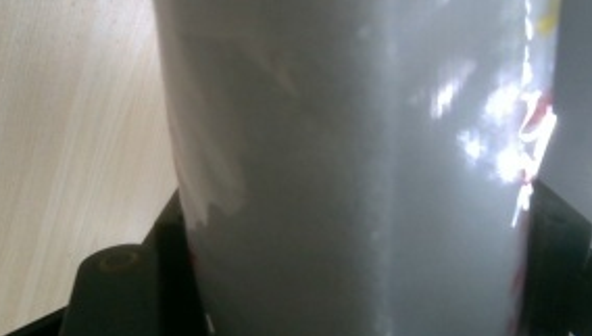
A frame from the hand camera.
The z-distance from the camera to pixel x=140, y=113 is 325 millimeters.
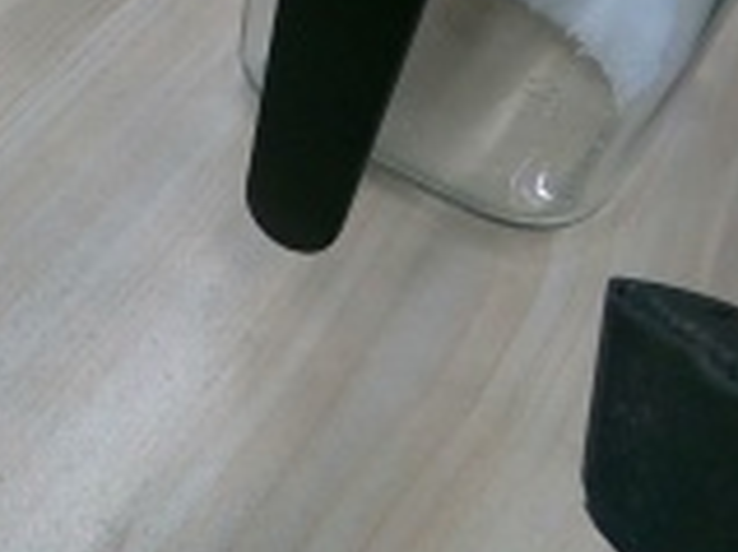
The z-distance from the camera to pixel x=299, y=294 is 167 millimeters.
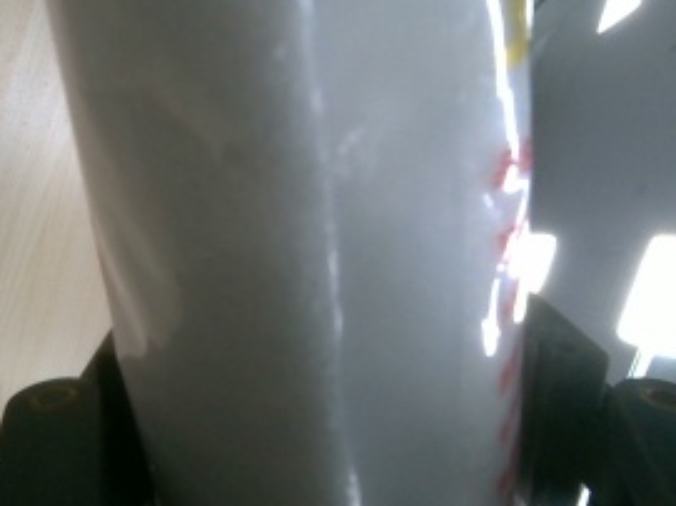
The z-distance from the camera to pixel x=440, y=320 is 65 millimeters.
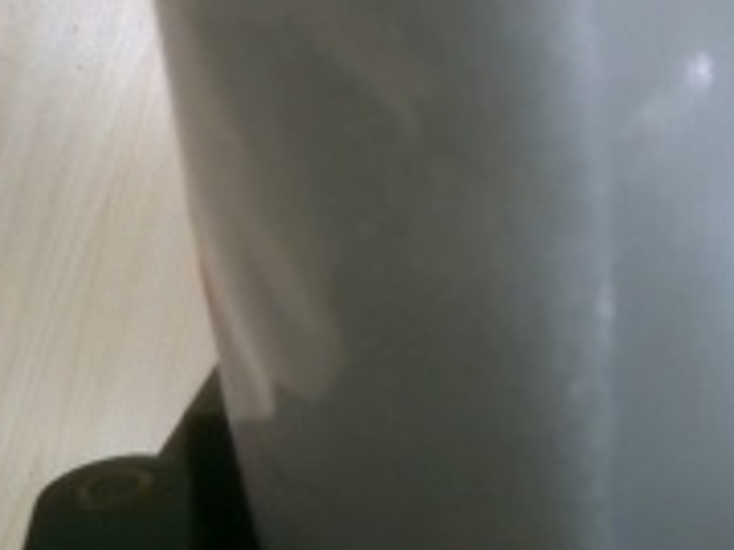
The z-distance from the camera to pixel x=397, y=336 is 61 millimeters.
